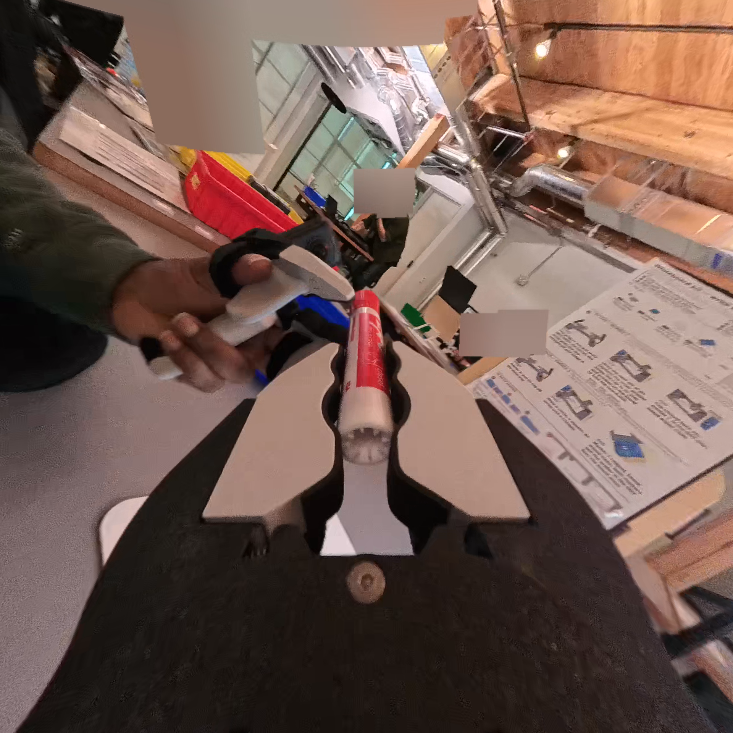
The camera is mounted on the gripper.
How far from the camera would you say the desk at pixel column 59, row 456 is?
Relative to the camera, the desk at pixel column 59, row 456 sits at a depth of 233 mm.
Is the marker at pixel column 367, row 380 less than 200 mm out from the lens?
Yes
Let me know how far beyond point column 391, row 639 point column 707, row 432 sits along the viewing direction.
Measured from the camera, point column 707, row 432 sits behind point column 391, row 639 by 371 mm.
How far off is point column 234, row 289 from whoever took this picture?
The picture puts point column 234, row 289 at a depth of 199 mm.
